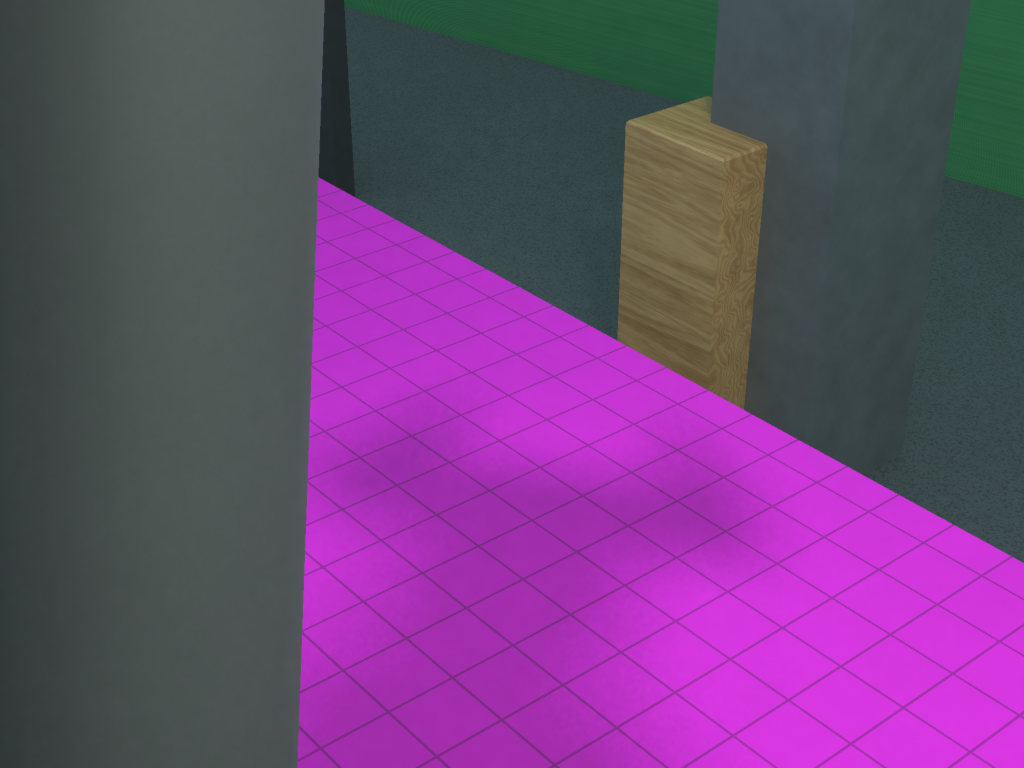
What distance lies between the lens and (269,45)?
0.212 metres

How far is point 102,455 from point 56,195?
38mm

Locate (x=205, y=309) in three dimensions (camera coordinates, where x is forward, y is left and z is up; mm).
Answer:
(216, 43, 11)

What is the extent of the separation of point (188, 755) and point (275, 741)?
0.063 feet

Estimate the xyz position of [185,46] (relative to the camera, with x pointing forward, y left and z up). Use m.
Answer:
(0.203, 0.043, 0.045)

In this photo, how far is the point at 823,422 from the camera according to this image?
7.691 feet

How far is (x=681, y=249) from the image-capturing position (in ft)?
7.468

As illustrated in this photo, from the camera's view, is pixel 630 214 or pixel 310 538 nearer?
pixel 310 538

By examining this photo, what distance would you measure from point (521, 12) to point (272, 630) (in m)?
4.160

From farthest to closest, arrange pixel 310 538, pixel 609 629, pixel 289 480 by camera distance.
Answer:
pixel 310 538 > pixel 609 629 > pixel 289 480

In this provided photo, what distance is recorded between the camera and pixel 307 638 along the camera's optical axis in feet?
2.314

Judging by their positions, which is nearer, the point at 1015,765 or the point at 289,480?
the point at 289,480

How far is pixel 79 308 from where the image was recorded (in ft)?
0.693

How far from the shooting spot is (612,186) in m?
3.522

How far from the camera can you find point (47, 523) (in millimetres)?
222

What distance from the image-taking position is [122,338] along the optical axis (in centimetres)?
21.3

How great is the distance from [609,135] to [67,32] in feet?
12.002

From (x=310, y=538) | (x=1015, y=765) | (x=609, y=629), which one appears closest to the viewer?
(x=1015, y=765)

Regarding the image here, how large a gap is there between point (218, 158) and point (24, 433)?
0.048m

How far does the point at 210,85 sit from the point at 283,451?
60 millimetres

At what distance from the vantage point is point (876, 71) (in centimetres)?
207.8

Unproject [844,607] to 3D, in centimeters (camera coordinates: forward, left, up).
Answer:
(72.5, -15.8, -10.6)

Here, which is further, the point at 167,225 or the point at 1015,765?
the point at 1015,765
